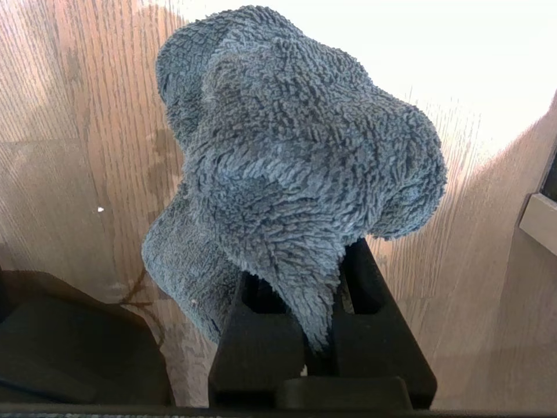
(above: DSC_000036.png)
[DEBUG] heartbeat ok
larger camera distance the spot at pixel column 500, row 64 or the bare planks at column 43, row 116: The spot at pixel column 500, row 64.
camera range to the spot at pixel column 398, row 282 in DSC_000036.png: 24.6 inches.
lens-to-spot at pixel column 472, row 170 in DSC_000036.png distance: 21.4 inches.
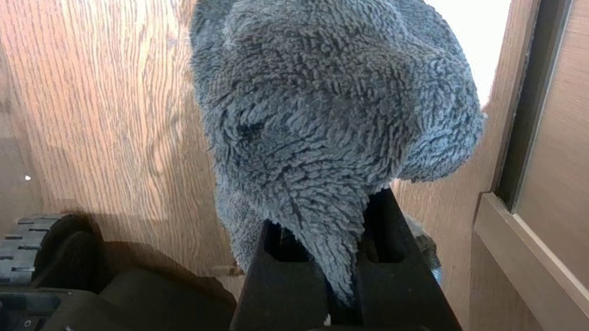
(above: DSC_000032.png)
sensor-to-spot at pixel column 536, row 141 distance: 16.3 inches.
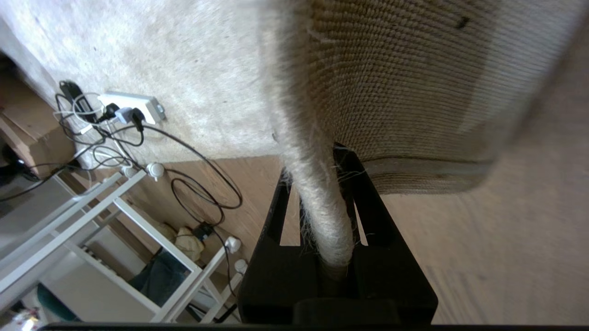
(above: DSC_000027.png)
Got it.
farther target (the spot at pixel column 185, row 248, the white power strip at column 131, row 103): The spot at pixel column 185, row 248.
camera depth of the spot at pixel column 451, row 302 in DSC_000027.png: 24.3 inches.
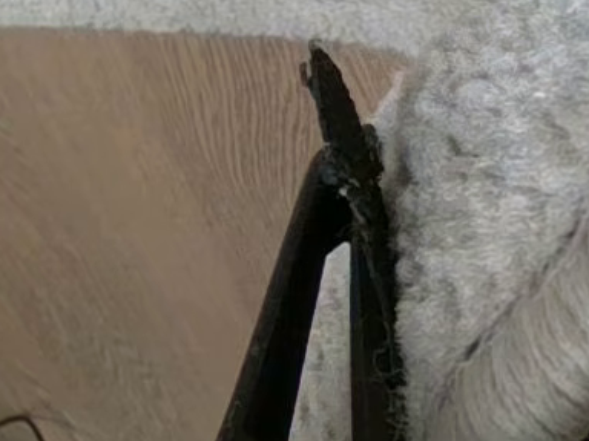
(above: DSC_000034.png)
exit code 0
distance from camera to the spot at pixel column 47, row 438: 44.3 inches.
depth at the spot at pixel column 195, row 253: 28.3 inches.
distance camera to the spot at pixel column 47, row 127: 26.2 inches.
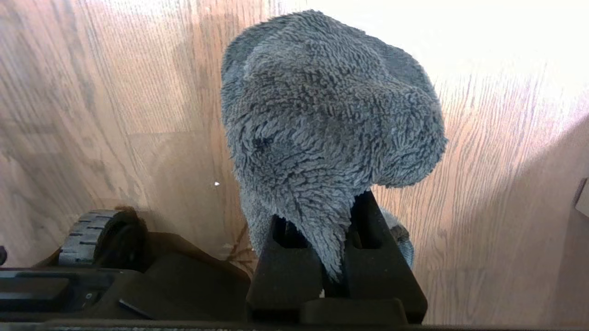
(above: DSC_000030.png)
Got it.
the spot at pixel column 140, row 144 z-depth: 18.7 inches.
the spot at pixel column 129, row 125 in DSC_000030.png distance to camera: 18.1 inches.
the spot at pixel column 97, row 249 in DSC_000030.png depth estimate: 16.7 inches.
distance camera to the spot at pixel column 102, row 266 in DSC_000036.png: 20.1 inches.
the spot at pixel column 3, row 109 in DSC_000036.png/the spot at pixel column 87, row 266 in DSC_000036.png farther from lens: The spot at pixel column 87, row 266 in DSC_000036.png.
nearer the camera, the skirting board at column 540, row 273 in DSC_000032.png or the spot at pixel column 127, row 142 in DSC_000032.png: The skirting board at column 540, row 273 in DSC_000032.png.
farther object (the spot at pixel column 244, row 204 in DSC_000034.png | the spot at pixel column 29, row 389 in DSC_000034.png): The spot at pixel column 29, row 389 in DSC_000034.png.
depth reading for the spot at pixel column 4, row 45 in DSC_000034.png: 24.0 inches.
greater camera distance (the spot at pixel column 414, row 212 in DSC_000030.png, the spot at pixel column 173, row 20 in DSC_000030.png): The spot at pixel column 414, row 212 in DSC_000030.png.
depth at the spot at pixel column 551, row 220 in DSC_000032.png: 15.4 inches.
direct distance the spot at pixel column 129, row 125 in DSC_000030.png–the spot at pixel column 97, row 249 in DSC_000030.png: 7.4 inches.
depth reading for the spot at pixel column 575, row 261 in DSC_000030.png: 22.2 inches.
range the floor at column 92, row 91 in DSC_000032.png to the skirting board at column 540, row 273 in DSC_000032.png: 21.0 inches.
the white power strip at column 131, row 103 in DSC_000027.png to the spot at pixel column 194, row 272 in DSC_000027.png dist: 20.4 inches.
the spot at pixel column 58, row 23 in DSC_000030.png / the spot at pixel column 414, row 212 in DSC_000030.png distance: 24.1 inches.
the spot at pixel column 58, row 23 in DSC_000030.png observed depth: 15.7 inches.
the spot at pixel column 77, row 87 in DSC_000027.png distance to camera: 33.8 inches.
